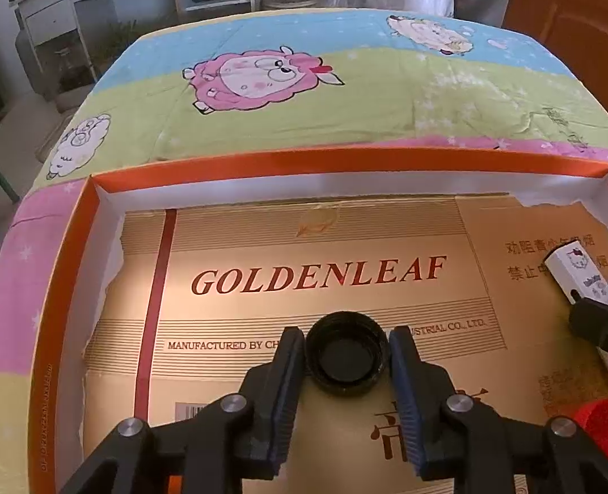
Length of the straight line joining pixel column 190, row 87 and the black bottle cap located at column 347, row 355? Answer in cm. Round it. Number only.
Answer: 24
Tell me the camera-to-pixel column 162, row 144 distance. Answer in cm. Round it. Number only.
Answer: 21
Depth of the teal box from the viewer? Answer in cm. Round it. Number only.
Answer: Not in frame.
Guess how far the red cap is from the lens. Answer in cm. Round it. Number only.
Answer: 9
